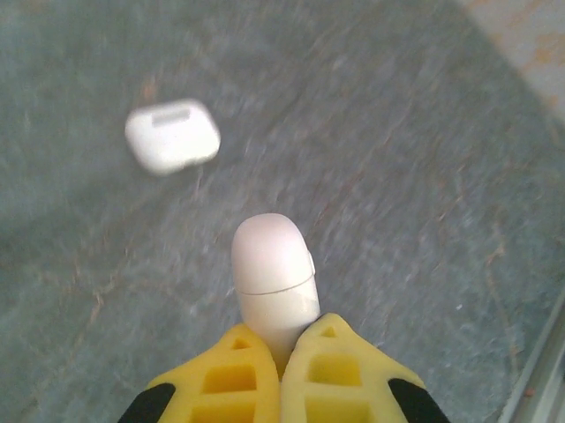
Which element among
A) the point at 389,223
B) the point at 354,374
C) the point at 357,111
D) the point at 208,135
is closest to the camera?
the point at 354,374

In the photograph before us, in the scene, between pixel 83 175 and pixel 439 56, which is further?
pixel 439 56

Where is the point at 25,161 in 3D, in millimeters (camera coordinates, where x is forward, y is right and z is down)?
(205, -151, -30)

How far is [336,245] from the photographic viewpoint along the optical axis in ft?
0.89

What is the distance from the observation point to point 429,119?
0.39 meters

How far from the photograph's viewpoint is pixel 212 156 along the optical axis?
258 mm

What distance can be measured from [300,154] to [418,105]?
0.19 metres

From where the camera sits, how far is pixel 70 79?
9.36 inches

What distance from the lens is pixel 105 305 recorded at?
192 millimetres

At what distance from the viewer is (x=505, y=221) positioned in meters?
0.37

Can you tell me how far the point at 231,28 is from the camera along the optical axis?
1.060ft

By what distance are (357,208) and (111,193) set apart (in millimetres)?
189

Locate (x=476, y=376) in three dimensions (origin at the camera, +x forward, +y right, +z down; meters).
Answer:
(0.273, 0.158, 0.131)

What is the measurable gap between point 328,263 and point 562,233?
1.097 feet

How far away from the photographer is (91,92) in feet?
0.79

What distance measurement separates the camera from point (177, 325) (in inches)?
7.96

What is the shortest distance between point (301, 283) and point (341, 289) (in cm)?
18.4

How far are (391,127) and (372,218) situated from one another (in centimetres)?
11.8

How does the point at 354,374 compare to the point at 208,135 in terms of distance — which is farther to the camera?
the point at 208,135

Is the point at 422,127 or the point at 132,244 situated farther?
the point at 422,127

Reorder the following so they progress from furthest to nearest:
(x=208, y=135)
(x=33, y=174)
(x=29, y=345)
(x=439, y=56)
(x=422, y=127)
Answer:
(x=439, y=56) → (x=422, y=127) → (x=208, y=135) → (x=33, y=174) → (x=29, y=345)

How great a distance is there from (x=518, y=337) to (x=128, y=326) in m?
0.33

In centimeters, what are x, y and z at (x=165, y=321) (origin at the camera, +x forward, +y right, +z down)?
(20.1, -6.5, 6.3)
